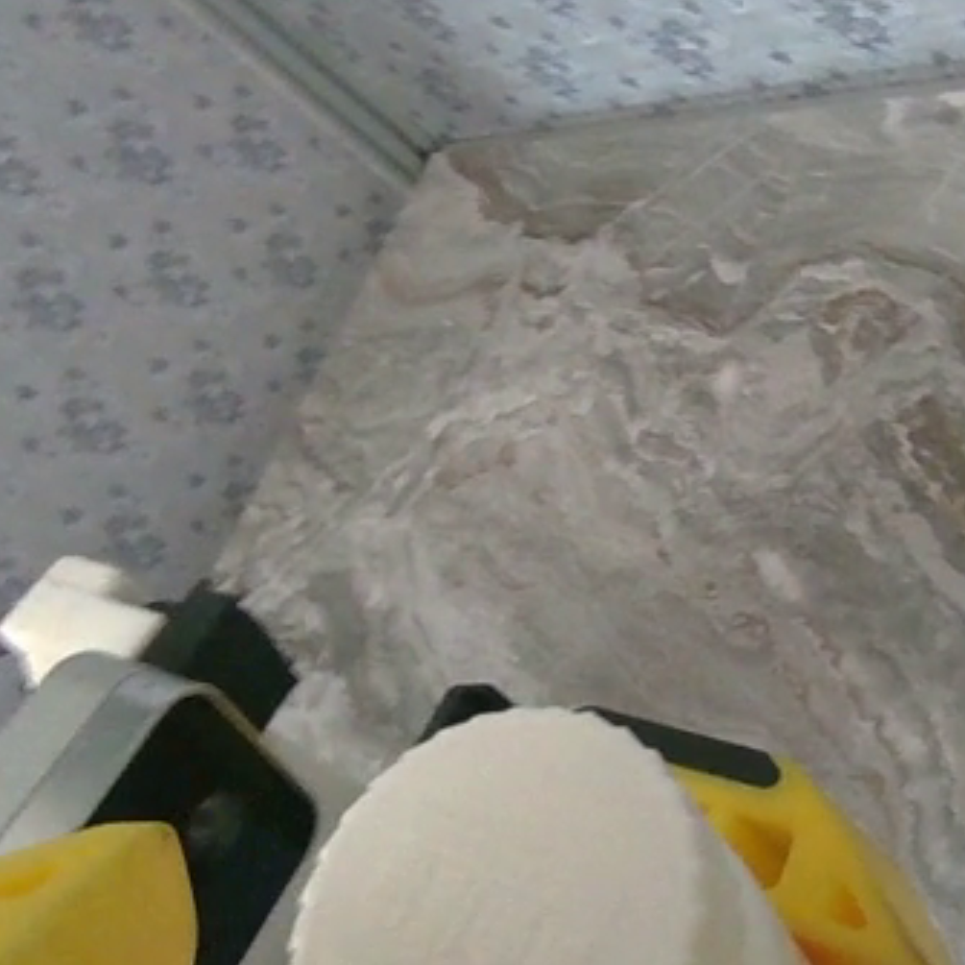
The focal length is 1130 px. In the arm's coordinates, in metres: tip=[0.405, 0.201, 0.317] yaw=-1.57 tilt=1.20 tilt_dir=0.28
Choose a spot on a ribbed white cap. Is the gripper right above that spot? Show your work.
Ribbed white cap: at (525, 903)
Where the gripper would land: (644, 867)
Offset right in the picture ≈ -0.005 m
Offset up in the picture ≈ -0.004 m
Picture right, in the arm's axes = (cos(yaw), sin(yaw)) = (cos(-1.57), sin(-1.57)) = (0.001, -1.000)
Picture up, in the arm's axes = (-sin(yaw), cos(yaw)) = (1.000, 0.001)
Move = offset right × picture right + offset up × picture up = -0.005 × (0.001, -1.000) + (-0.004) × (1.000, 0.001) = (-0.004, 0.005) m
New position = tip + move = (0.405, 0.201) + (-0.004, 0.005) = (0.401, 0.206) m
Length of the move = √((-0.004)² + 0.005²) = 0.006 m
Lined up (within 0.02 m)? 0.006 < 0.02, so yes
